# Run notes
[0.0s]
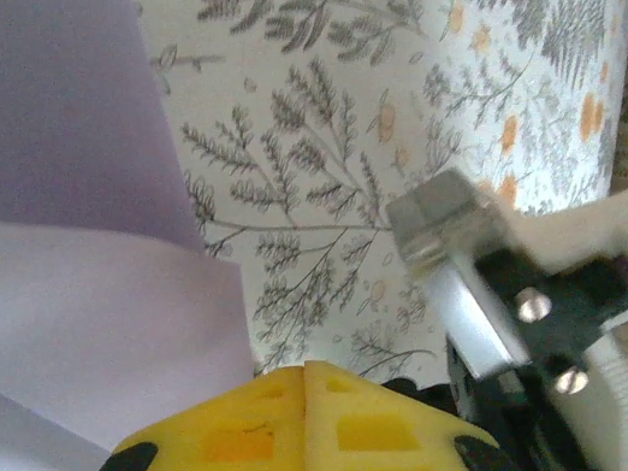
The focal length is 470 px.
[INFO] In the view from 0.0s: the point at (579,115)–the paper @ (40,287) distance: 41 cm
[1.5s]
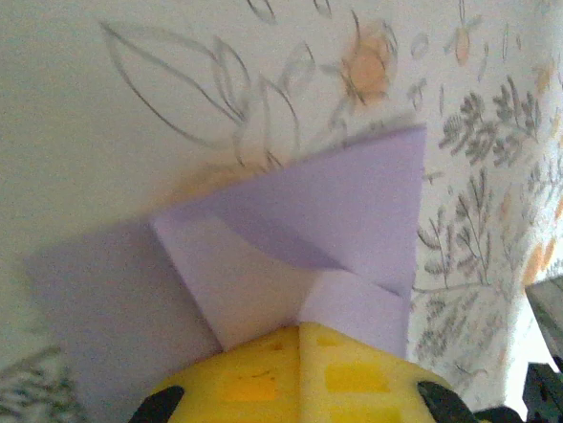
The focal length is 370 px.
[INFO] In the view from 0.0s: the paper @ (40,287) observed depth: 10 cm
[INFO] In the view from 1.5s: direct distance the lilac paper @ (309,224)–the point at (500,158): 12 cm
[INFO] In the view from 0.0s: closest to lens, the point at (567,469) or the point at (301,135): The point at (567,469)
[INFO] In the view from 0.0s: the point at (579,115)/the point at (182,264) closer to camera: The point at (182,264)
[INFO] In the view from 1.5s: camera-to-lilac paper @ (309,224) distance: 9 cm
